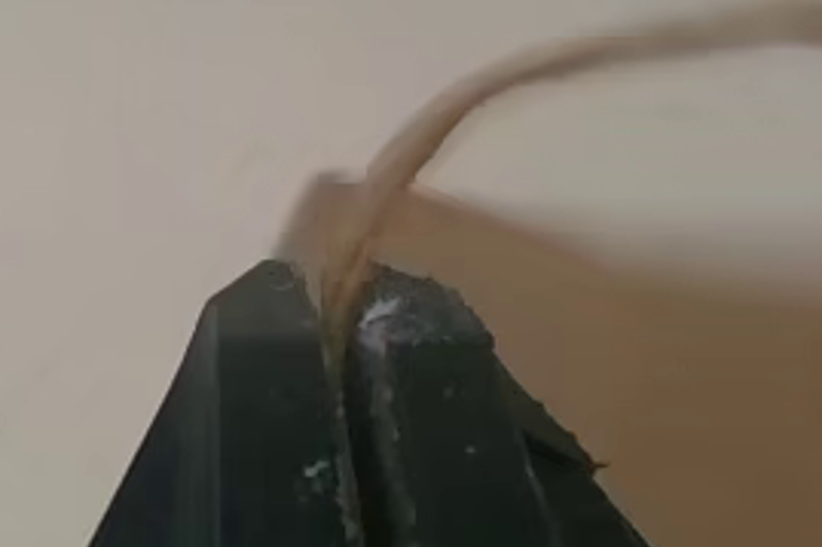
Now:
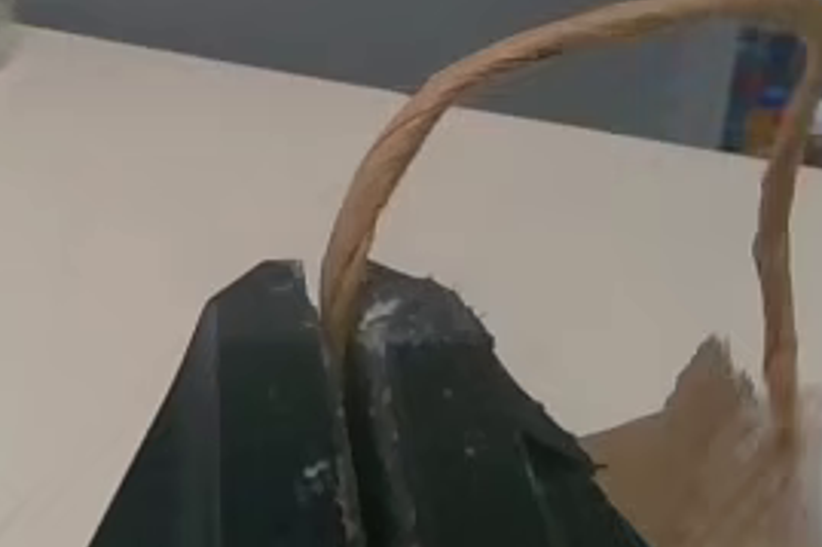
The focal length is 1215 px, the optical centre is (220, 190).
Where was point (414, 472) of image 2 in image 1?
on the gripper
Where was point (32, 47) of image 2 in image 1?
out of view
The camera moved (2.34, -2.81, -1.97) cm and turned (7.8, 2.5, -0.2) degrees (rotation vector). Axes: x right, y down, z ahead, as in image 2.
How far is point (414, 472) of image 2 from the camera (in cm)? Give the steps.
Match in image 1: it moves with the camera, so can't triangulate
Estimated depth ≈ 6.7 cm
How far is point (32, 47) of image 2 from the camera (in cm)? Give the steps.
Match in image 1: out of view, so can't triangulate
Estimated depth ≈ 77.3 cm
